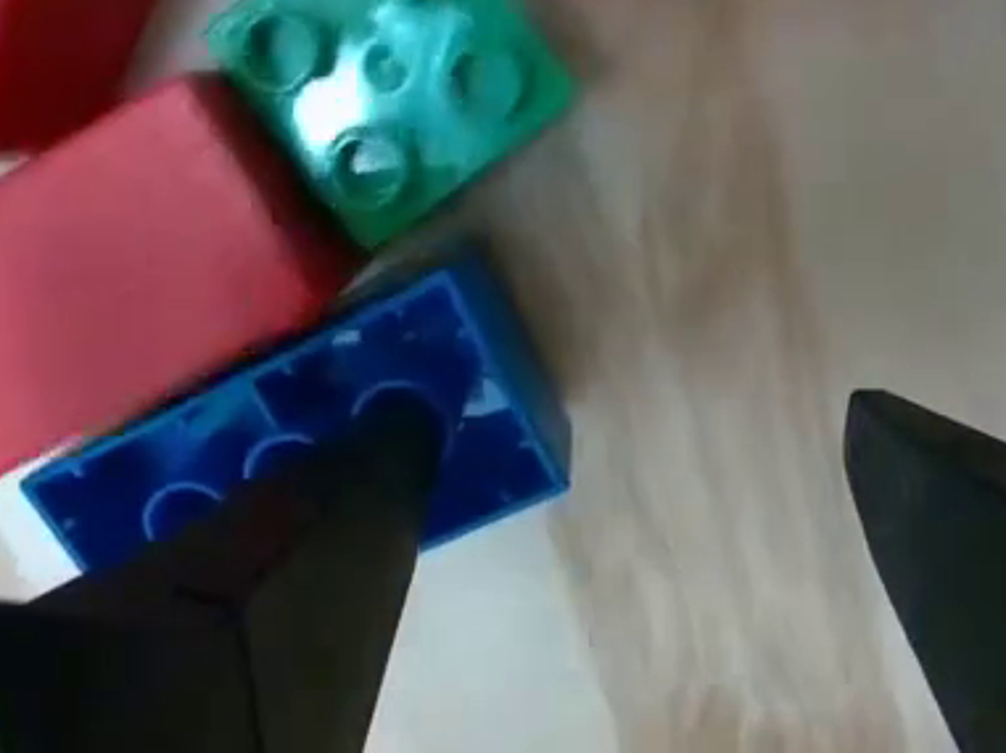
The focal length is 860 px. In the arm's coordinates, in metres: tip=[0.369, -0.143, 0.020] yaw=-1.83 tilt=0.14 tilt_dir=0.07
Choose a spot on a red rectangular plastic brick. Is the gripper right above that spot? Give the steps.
Red rectangular plastic brick: at (33, 328)
Spot straight below the gripper: (629, 391)
Error right in the picture: about -0.066 m
Error up in the picture: about 0.019 m
Picture right, in the arm's axes = (cos(yaw), sin(yaw)) = (cos(-1.83), sin(-1.83)) = (-0.256, -0.967)
Picture up, in the arm's axes = (-sin(yaw), cos(yaw)) = (0.967, -0.256)
Move = error right * picture right + error up * picture up = -0.066 * (-0.256, -0.967) + 0.019 * (0.967, -0.256) = (0.035, 0.059) m
New position = tip + move = (0.369, -0.143) + (0.035, 0.059) = (0.404, -0.084) m
Distance to move = sqrt(0.035^2 + 0.059^2) = 0.069 m
Lined up (within 0.02 m)? 0.069 >= 0.02, so no
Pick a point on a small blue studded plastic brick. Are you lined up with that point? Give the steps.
Small blue studded plastic brick: at (452, 355)
Spot straight below the gripper: (629, 391)
Error right in the picture: about -0.022 m
Error up in the picture: about 0.013 m
Picture right, in the arm's axes = (cos(yaw), sin(yaw)) = (cos(-1.83), sin(-1.83)) = (-0.256, -0.967)
Picture up, in the arm's axes = (-sin(yaw), cos(yaw)) = (0.967, -0.256)
Move = error right * picture right + error up * picture up = -0.022 * (-0.256, -0.967) + 0.013 * (0.967, -0.256) = (0.018, 0.018) m
New position = tip + move = (0.369, -0.143) + (0.018, 0.018) = (0.387, -0.125) m
Distance to move = sqrt(0.018^2 + 0.018^2) = 0.025 m
Lined up (within 0.02 m)? 0.025 >= 0.02, so no
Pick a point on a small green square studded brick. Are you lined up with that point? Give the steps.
Small green square studded brick: at (394, 54)
Spot straight below the gripper: (629, 391)
Error right in the picture: about -0.027 m
Error up in the picture: about 0.048 m
Picture right, in the arm's axes = (cos(yaw), sin(yaw)) = (cos(-1.83), sin(-1.83)) = (-0.256, -0.967)
Picture up, in the arm's axes = (-sin(yaw), cos(yaw)) = (0.967, -0.256)
Move = error right * picture right + error up * picture up = -0.027 * (-0.256, -0.967) + 0.048 * (0.967, -0.256) = (0.053, 0.014) m
New position = tip + move = (0.369, -0.143) + (0.053, 0.014) = (0.422, -0.129) m
Distance to move = sqrt(0.053^2 + 0.014^2) = 0.055 m
Lined up (within 0.02 m)? 0.055 >= 0.02, so no
